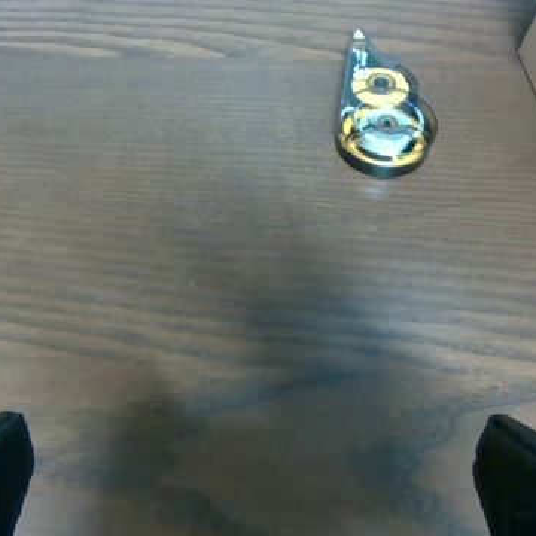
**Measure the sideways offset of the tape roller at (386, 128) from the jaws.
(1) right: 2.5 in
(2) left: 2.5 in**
1

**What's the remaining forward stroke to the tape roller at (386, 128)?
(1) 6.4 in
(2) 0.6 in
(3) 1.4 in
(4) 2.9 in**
1

